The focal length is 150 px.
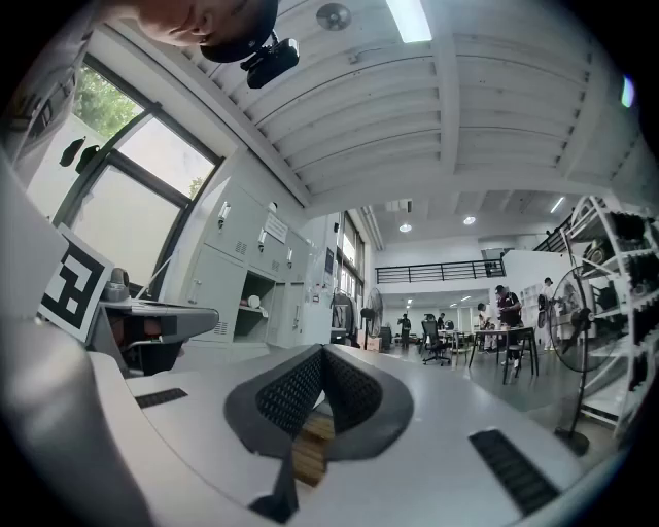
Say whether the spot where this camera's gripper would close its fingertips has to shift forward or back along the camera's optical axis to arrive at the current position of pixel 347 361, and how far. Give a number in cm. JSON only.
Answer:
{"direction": "back", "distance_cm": 2.6}

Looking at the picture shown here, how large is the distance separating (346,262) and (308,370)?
4.290 metres

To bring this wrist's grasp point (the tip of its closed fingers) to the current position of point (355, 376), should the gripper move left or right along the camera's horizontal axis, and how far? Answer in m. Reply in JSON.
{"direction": "right", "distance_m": 0.023}

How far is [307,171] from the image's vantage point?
1.819m

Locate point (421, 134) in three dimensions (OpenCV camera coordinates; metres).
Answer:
(0.969, -1.343, 1.140)

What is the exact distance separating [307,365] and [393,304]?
5.369 m

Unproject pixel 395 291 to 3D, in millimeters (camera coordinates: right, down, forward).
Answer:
(2269, 816, 4755)

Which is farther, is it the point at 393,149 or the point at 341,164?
the point at 341,164

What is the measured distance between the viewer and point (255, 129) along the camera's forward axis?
121.6 cm

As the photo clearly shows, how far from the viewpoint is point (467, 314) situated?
361.5 cm

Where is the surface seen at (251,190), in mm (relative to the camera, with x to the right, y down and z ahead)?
(-747, -765, 1390)

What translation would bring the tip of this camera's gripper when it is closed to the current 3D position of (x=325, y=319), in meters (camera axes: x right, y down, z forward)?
(0.007, 0.487, 1.429)

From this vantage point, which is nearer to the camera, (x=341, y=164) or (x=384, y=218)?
(x=341, y=164)

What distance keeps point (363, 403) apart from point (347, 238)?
15.838 ft

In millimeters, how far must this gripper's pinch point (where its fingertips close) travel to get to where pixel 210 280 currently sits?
760

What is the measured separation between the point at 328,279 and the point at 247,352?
6.889ft

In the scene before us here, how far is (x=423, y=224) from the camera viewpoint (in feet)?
14.927

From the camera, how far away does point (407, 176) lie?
5.089 feet

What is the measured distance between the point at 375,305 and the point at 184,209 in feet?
8.412

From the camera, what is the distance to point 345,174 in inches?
71.57

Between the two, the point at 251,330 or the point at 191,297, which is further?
the point at 251,330

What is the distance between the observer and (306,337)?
4.030ft

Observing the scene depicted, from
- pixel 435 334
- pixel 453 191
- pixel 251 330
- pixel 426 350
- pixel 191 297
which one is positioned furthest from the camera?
pixel 426 350

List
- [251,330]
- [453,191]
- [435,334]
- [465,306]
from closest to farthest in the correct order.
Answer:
[251,330] < [453,191] < [435,334] < [465,306]

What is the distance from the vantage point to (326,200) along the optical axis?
204.7 cm

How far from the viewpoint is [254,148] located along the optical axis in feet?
4.280

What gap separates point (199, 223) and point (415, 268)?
17.851 feet
